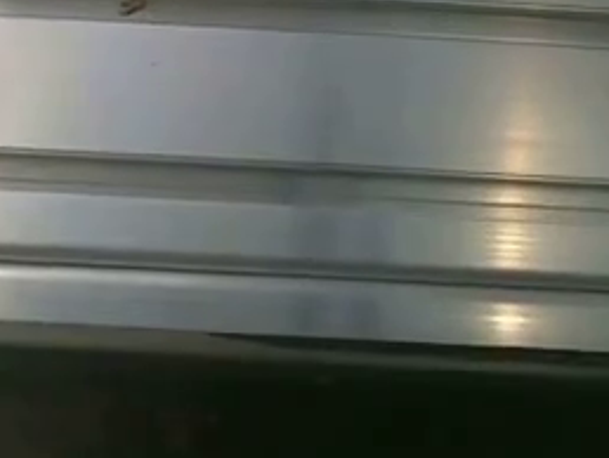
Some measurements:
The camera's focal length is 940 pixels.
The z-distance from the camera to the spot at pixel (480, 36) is 23.0 centimetres.
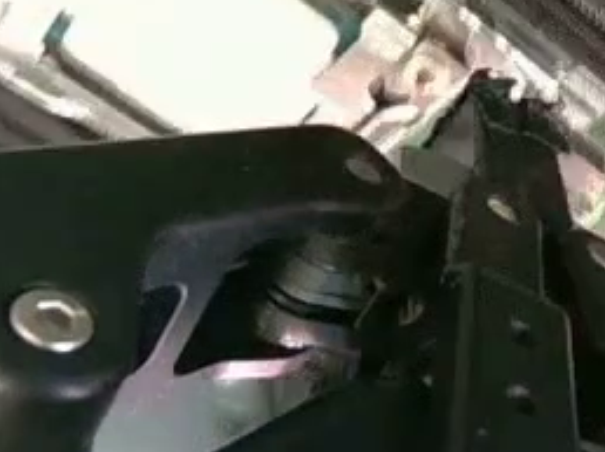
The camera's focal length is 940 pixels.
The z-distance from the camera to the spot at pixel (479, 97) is 14.6 centimetres.
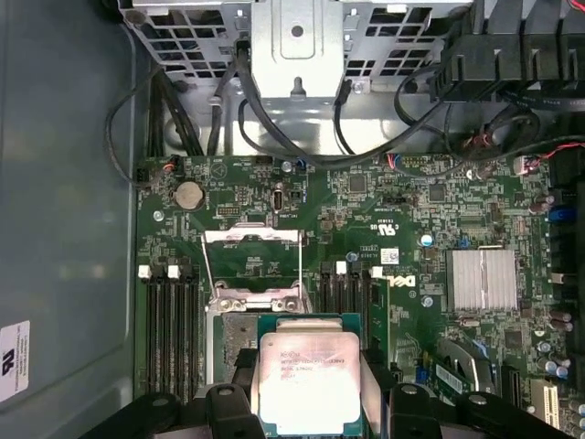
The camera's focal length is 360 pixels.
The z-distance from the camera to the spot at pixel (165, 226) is 26.6 centimetres.
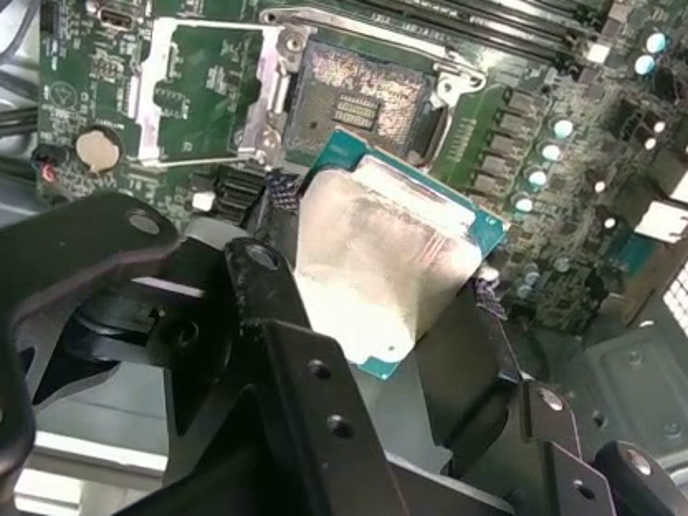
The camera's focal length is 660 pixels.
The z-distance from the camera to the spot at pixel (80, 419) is 22.1 centimetres.
